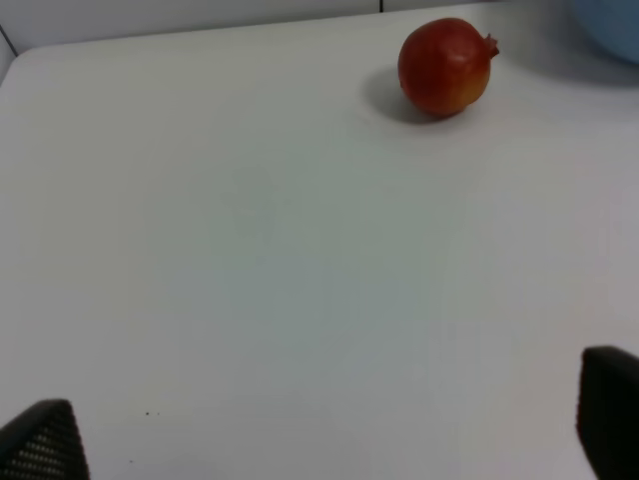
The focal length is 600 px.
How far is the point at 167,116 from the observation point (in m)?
0.57

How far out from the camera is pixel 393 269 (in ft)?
1.43

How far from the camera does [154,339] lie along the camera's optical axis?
409 millimetres

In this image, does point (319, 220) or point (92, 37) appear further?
point (92, 37)

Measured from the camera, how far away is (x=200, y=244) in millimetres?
462

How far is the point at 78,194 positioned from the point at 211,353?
0.20 m

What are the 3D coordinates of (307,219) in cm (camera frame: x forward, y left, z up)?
(47.2, 1.4, 1.9)

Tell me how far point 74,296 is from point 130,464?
13.9cm

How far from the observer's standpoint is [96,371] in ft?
1.30

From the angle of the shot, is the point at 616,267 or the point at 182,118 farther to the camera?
the point at 182,118

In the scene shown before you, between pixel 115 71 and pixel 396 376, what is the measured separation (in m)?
0.43

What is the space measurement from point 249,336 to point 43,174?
25.4 centimetres

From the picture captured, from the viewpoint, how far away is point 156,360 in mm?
399

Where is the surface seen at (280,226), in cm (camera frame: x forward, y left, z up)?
(46.9, 3.5, 1.3)

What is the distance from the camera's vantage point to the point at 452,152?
51.2 centimetres

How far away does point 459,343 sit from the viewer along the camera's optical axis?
0.39 meters

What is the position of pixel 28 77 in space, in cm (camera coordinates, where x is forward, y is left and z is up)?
(62.0, 30.1, 16.8)

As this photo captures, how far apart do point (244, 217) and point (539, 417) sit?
0.837 ft

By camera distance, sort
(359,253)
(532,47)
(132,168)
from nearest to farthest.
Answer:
(359,253) < (132,168) < (532,47)

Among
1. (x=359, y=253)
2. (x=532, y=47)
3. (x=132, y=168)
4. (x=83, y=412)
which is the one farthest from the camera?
(x=532, y=47)

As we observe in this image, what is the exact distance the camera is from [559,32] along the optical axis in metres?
0.62

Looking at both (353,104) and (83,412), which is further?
(353,104)

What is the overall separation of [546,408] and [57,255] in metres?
0.36
